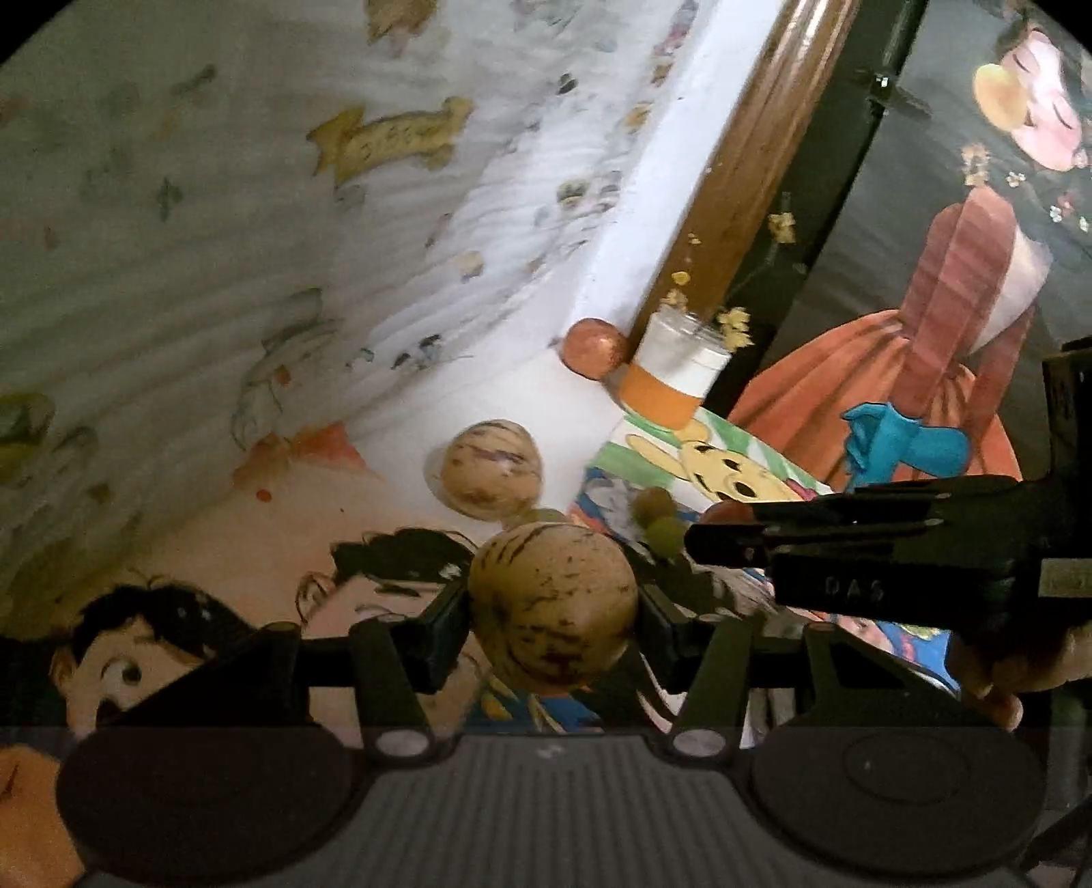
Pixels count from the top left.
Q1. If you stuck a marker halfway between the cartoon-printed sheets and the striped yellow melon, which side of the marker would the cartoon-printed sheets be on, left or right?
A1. left

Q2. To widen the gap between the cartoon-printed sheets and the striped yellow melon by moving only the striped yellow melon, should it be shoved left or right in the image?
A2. right

